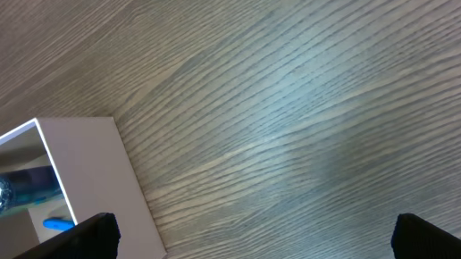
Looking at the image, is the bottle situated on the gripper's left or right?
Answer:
left
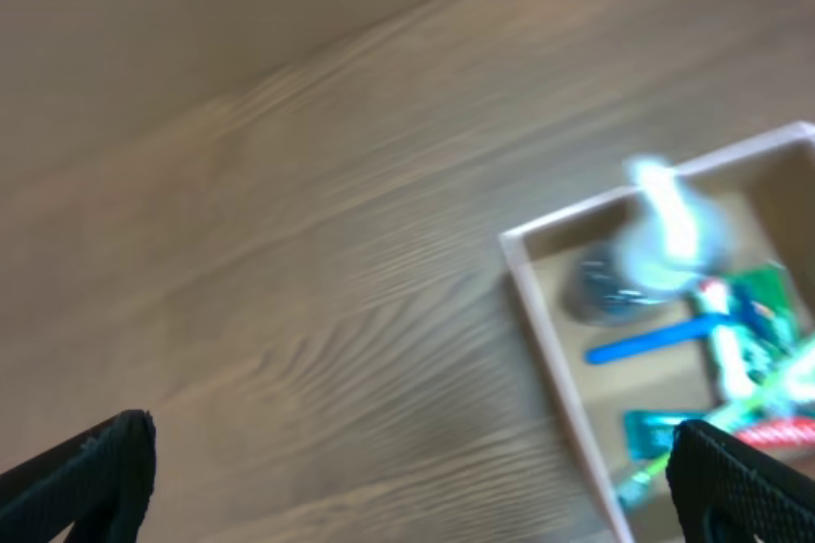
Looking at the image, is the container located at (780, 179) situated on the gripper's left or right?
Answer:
right
